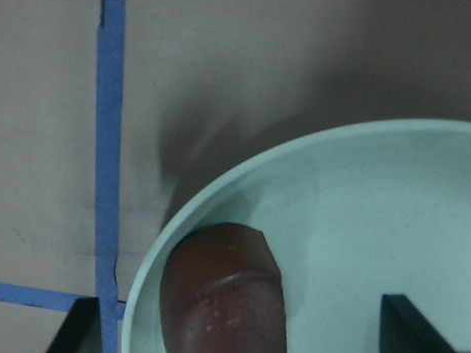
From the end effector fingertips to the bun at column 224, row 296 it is 1.8 cm.
